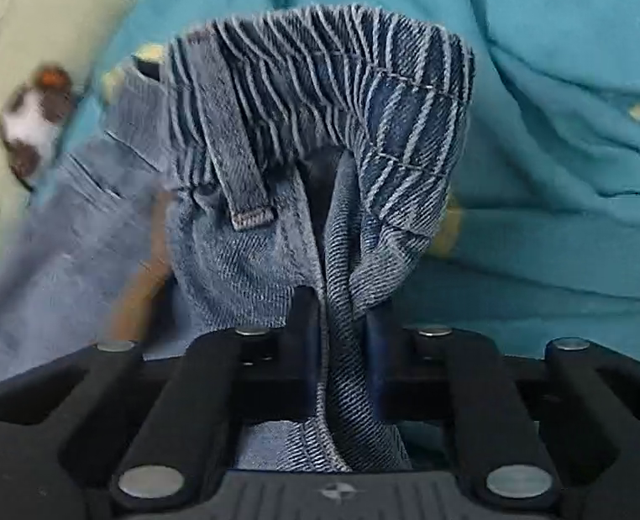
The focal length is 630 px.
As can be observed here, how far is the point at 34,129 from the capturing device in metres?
0.485

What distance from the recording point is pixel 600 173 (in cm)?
19.6

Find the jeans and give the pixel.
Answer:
[331,139]

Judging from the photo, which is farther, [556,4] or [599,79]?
[556,4]

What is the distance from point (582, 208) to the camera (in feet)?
0.644

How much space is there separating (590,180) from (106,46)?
0.425m

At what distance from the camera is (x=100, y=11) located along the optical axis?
0.484 meters

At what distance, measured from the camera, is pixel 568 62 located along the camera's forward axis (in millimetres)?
209

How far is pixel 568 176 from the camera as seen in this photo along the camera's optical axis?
200mm

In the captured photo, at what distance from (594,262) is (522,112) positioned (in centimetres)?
6.8

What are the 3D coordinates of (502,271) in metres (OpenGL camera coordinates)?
(0.063, -0.005, -0.211)

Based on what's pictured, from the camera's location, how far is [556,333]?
7.53 inches

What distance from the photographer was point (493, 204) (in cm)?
22.2

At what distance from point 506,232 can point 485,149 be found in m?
0.035

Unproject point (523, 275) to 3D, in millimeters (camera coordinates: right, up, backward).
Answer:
(69, -7, -205)

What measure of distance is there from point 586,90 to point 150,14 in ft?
1.277
